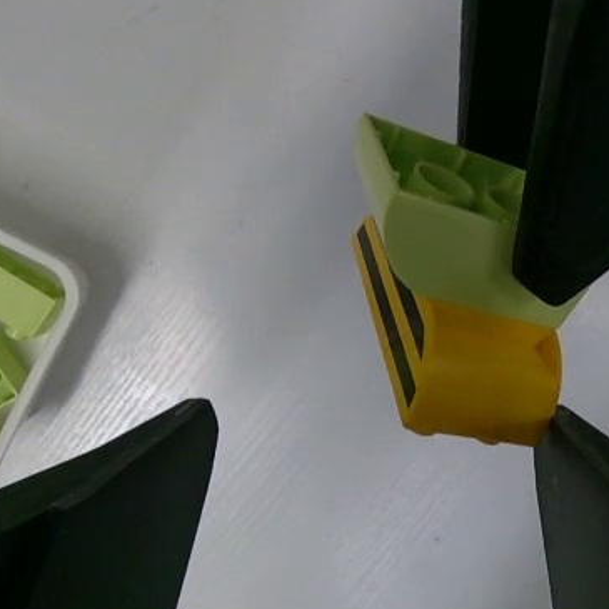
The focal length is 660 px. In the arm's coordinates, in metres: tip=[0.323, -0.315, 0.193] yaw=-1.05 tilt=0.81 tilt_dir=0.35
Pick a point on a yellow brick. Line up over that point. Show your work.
Yellow brick: pixel (481, 377)
Where the gripper would land: (314, 350)
Gap right in the image ≈ 0.018 m
Gap up in the image ≈ 0.013 m, ignoring height (the point only appears below the landing spot because of the viewpoint)
Image right, in the arm's axes = (cos(yaw), sin(yaw)) = (cos(-1.05), sin(-1.05)) = (0.498, -0.867)
Image up, in the arm's axes = (-sin(yaw), cos(yaw)) = (0.867, 0.498)
Move = gap right * image right + gap up * image up = 0.018 * (0.498, -0.867) + 0.013 * (0.867, 0.498) = (0.020, -0.009) m
New position = tip + move = (0.323, -0.315) + (0.020, -0.009) = (0.343, -0.324) m
Distance to move = sqrt(0.020^2 + (-0.009)^2) = 0.022 m
Lined up before the move (within 0.02 m)? 0.022 >= 0.02, so no
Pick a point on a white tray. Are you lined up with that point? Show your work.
White tray: pixel (64, 316)
Where the gripper would land: (314, 350)
Gap right in the image ≈ -0.097 m
Gap up in the image ≈ 0.019 m
Image right, in the arm's axes = (cos(yaw), sin(yaw)) = (cos(-1.05), sin(-1.05)) = (0.498, -0.867)
Image up, in the arm's axes = (-sin(yaw), cos(yaw)) = (0.867, 0.498)
Move = gap right * image right + gap up * image up = -0.097 * (0.498, -0.867) + 0.019 * (0.867, 0.498) = (-0.032, 0.094) m
New position = tip + move = (0.323, -0.315) + (-0.032, 0.094) = (0.291, -0.221) m
Distance to move = sqrt((-0.032)^2 + 0.094^2) = 0.099 m
Lined up (within 0.02 m)? 0.099 >= 0.02, so no
